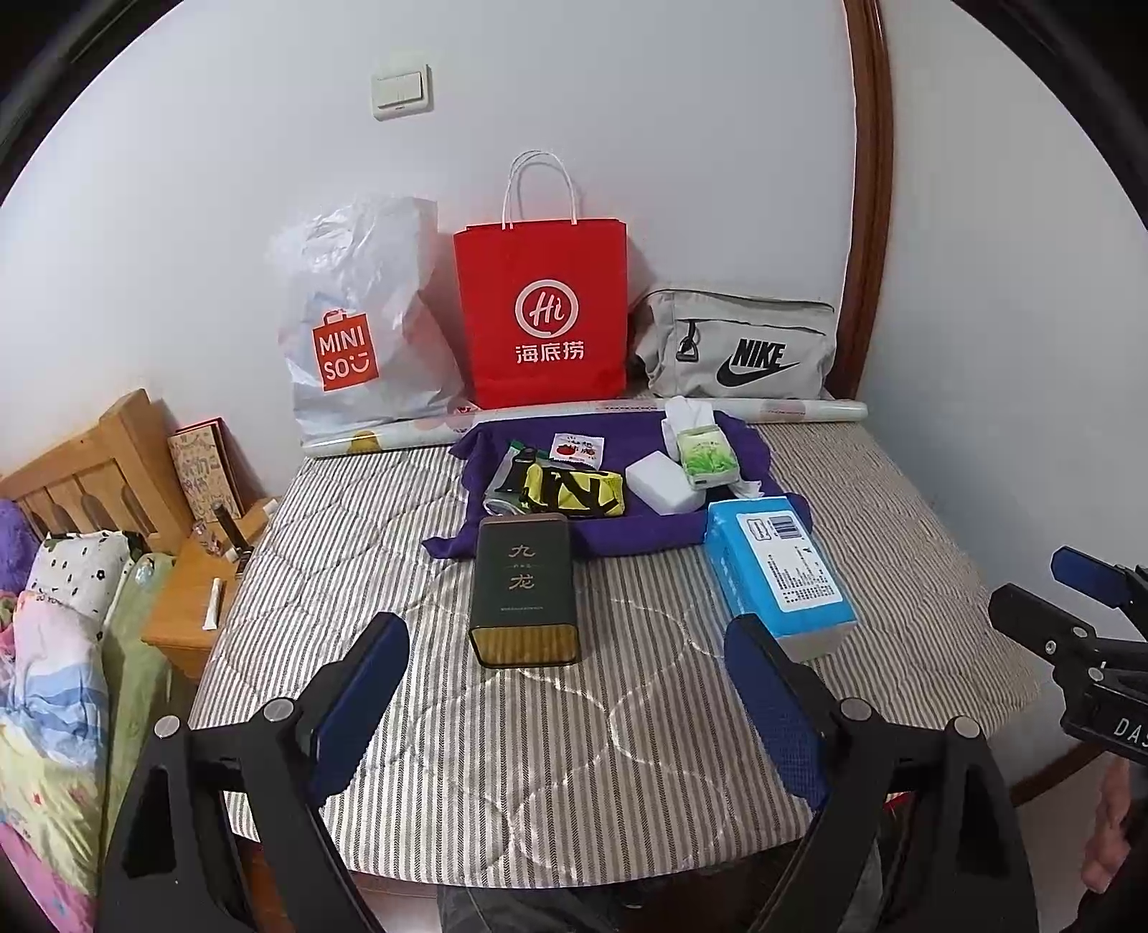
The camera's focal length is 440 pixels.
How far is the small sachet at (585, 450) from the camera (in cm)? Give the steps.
Real size ≈ 6.7 cm
Endpoints: (551, 443), (604, 454)
Size in pixels = √((604 - 551)² + (454 - 443)²) = 54 px
Depth = focal length · real size / size in pixels = 440 · 6.7 / 54 = 54.6 cm
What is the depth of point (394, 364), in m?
0.52
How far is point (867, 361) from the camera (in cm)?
70.8
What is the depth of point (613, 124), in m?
0.48
